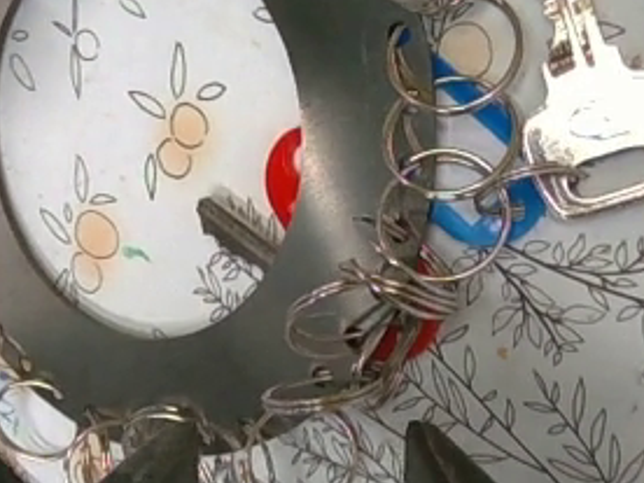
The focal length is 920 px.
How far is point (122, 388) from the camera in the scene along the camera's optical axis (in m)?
0.21

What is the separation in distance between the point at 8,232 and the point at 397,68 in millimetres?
108

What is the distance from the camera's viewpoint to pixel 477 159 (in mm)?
158

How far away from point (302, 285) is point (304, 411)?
25mm

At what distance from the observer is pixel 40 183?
21.5cm

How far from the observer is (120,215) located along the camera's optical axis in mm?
205

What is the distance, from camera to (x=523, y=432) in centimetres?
16.6

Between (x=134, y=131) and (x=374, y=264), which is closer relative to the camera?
(x=374, y=264)

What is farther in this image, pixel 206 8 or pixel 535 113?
pixel 206 8

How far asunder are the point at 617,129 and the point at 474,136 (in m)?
0.02

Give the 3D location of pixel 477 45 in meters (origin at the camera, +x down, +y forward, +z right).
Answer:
(-0.033, 0.157, 0.026)

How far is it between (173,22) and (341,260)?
2.38 inches

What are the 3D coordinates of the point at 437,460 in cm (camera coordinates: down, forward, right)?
(2.9, 12.0, 1.5)

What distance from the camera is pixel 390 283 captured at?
0.17m

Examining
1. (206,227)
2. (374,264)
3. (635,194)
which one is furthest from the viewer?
(206,227)

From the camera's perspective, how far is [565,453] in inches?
6.41

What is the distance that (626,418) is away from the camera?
157 millimetres

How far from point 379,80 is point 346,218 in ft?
0.09

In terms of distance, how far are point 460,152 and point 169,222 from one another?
70mm

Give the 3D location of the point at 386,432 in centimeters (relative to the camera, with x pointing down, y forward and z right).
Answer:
(3.8, 18.0, 1.3)

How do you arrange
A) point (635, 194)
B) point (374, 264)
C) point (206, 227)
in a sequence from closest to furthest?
point (635, 194), point (374, 264), point (206, 227)

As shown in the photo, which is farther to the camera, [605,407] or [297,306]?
[297,306]

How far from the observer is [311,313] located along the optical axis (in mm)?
183
